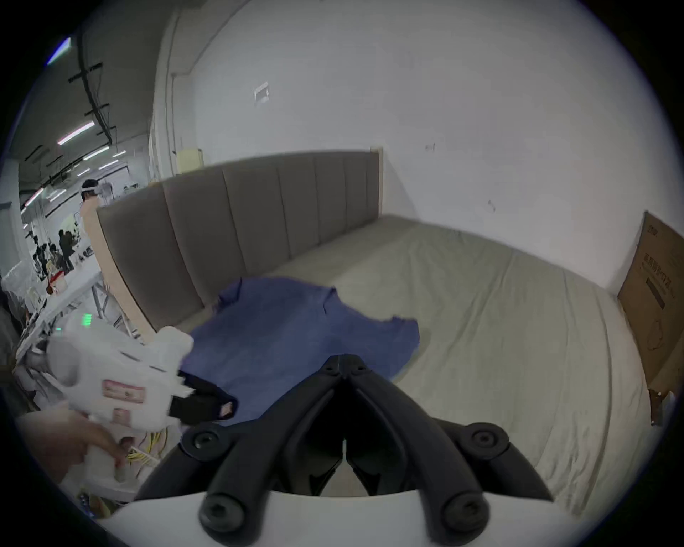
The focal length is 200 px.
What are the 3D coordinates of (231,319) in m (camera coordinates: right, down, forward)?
(-0.260, 0.108, 0.424)

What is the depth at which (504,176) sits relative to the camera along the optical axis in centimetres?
63.0

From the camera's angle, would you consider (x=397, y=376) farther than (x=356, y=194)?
No

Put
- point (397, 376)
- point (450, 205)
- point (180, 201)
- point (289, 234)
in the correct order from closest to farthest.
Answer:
point (397, 376)
point (180, 201)
point (289, 234)
point (450, 205)

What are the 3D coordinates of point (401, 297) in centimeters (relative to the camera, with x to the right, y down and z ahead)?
(14.4, 5.8, 47.5)

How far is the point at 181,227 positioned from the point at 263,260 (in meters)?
0.273

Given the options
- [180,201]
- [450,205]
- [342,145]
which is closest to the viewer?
[180,201]

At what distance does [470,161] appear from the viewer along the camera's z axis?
0.700 metres

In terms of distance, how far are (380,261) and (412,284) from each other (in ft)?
0.469

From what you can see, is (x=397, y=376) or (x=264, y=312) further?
(x=264, y=312)

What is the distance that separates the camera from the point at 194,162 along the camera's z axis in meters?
2.489

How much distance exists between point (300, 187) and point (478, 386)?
696mm

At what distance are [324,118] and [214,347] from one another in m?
1.332

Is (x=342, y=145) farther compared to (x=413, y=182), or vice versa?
(x=342, y=145)

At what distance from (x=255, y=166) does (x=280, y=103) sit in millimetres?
1241

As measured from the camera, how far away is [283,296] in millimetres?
495

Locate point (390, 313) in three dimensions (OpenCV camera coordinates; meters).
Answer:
(0.108, 0.088, 0.431)

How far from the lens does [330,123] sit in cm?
103.2

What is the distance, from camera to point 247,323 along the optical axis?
16.45 inches

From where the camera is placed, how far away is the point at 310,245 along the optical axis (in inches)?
28.52

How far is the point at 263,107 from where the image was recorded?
1.243 meters

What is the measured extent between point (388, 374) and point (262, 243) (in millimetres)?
487

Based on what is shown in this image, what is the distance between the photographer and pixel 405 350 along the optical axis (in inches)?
13.70
